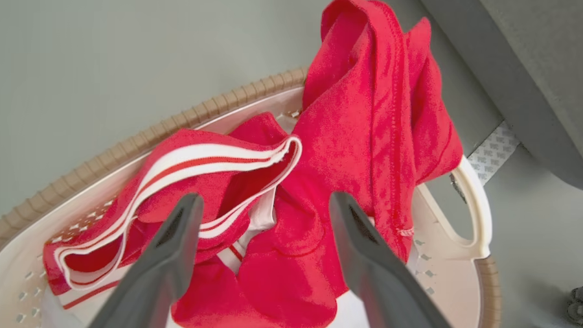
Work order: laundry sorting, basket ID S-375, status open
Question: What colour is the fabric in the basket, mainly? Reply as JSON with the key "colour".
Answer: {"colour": "red"}

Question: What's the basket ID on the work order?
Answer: S-375

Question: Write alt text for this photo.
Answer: A garment with striped trim lies crumpled in a laundry basket beneath two gripper fingers.

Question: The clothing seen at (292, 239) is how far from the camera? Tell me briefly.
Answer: It's 181 mm away.

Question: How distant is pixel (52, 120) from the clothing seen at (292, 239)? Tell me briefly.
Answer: They're about 269 mm apart.

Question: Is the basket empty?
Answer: No, there's fabric in it.

